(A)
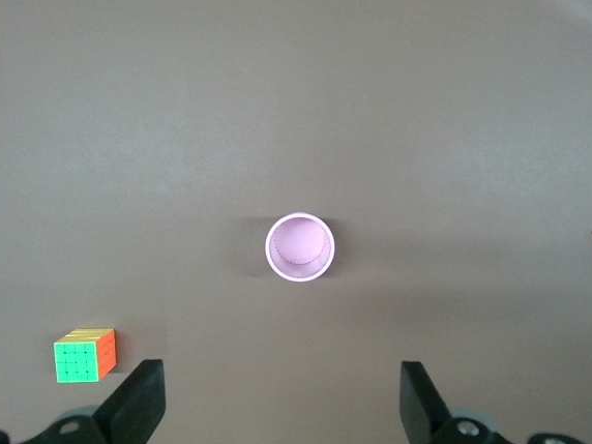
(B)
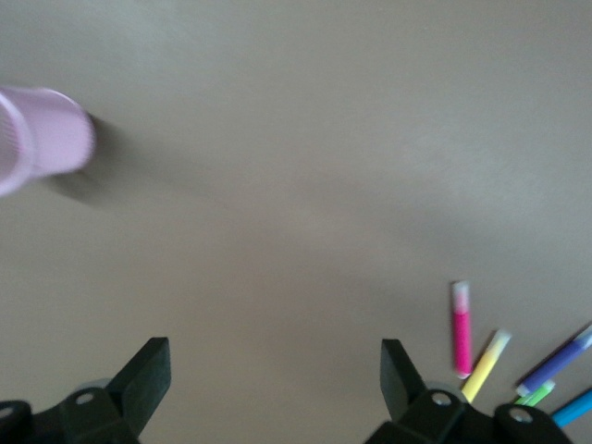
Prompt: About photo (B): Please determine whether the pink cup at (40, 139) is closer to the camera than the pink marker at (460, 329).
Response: Yes.

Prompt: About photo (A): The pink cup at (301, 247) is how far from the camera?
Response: 609 millimeters.

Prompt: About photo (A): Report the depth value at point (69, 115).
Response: 605 millimeters.

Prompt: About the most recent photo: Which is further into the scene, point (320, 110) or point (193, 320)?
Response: Point (193, 320).

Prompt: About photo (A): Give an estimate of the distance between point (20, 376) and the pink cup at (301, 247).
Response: 487 millimeters.

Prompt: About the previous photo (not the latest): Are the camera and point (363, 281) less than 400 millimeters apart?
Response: No.

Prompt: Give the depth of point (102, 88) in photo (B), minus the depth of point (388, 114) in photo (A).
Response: -256 millimeters.

